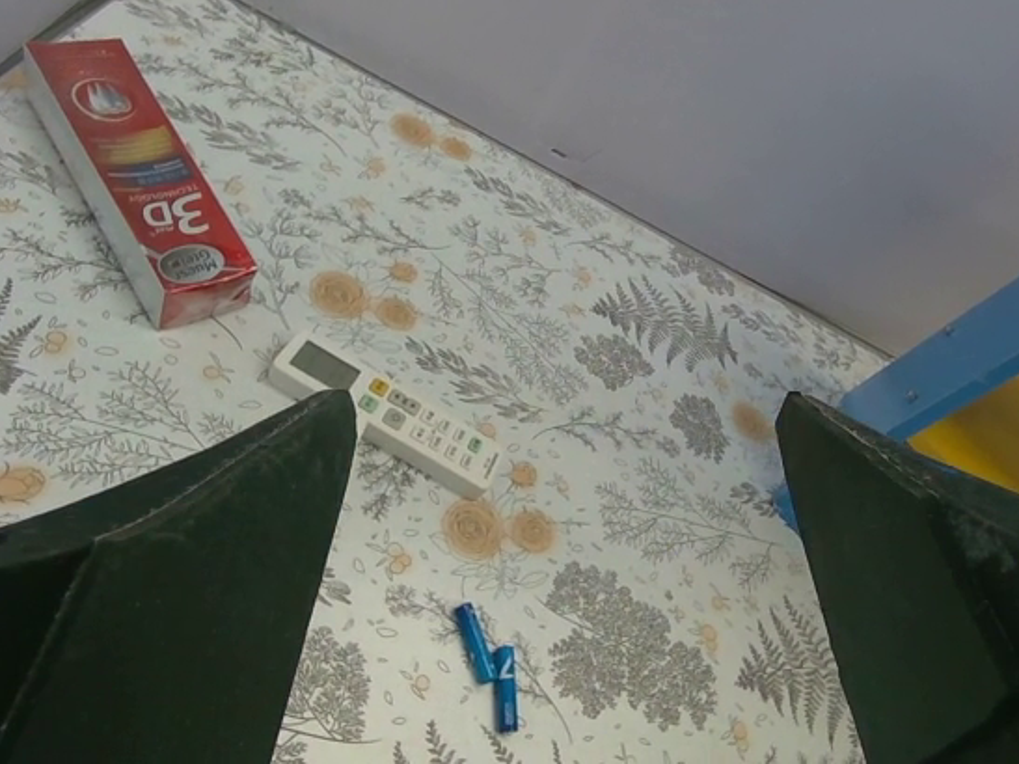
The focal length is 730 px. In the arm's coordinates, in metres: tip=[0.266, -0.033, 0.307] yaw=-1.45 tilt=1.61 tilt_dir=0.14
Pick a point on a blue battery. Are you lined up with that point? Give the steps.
Blue battery: pixel (466, 619)
Going straight down, the gripper lands at: (251, 722)
Error right in the image: about 0.096 m
Error up in the image: about 0.063 m
Image right, in the arm's axes = (cos(yaw), sin(yaw)) = (cos(-1.45), sin(-1.45)) = (0.121, -0.993)
Image up, in the arm's axes = (-sin(yaw), cos(yaw)) = (0.993, 0.121)
Move = error right * image right + error up * image up = 0.096 * (0.121, -0.993) + 0.063 * (0.993, 0.121) = (0.074, -0.088) m
New position = tip + move = (0.266, -0.033) + (0.074, -0.088) = (0.340, -0.121) m
Length of the move = sqrt(0.074^2 + (-0.088)^2) = 0.115 m
Lined up (within 0.02 m)? 0.115 >= 0.02, so no
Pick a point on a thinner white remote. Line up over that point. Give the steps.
Thinner white remote: pixel (399, 420)
Going straight down, the gripper lands at: (251, 722)
Error right in the image: about 0.034 m
Error up in the image: about 0.166 m
Image right, in the arm's axes = (cos(yaw), sin(yaw)) = (cos(-1.45), sin(-1.45)) = (0.121, -0.993)
Image up, in the arm's axes = (-sin(yaw), cos(yaw)) = (0.993, 0.121)
Move = error right * image right + error up * image up = 0.034 * (0.121, -0.993) + 0.166 * (0.993, 0.121) = (0.169, -0.014) m
New position = tip + move = (0.266, -0.033) + (0.169, -0.014) = (0.435, -0.047) m
Length of the move = sqrt(0.169^2 + (-0.014)^2) = 0.170 m
Lined up already (within 0.02 m)? 0.170 >= 0.02, so no
